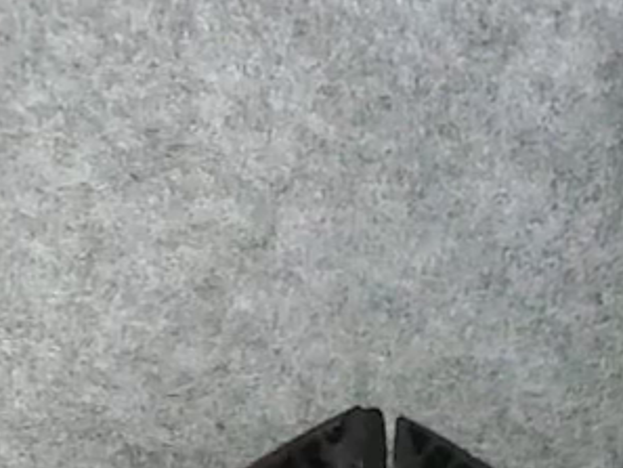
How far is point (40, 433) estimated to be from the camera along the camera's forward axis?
248 mm

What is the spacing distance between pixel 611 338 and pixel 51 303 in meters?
0.136

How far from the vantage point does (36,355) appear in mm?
242

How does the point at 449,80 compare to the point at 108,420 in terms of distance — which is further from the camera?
the point at 108,420

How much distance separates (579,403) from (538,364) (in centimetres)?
1.6

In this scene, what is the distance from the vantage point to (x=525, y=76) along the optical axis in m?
0.212

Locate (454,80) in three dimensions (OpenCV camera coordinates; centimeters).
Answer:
(3.2, -3.5, 21.4)

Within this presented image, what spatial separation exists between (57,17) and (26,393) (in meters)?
0.091

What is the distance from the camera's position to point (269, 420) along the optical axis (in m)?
0.240

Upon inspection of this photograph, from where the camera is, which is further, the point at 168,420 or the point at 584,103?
the point at 168,420

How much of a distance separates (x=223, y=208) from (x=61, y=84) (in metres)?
0.044

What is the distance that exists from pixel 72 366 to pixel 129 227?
0.127 ft

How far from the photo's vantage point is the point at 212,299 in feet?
0.766

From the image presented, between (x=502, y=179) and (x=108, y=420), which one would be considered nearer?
(x=502, y=179)

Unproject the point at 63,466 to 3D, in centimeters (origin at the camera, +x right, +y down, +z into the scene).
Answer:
(-6.2, 5.9, 25.0)

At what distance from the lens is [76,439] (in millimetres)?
247

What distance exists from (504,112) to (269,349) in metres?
0.081

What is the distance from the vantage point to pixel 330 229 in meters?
0.226

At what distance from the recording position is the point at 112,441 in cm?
24.6

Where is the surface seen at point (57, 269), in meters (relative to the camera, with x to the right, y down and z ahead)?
(-0.059, 0.009, 0.236)

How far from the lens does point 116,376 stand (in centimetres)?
24.1
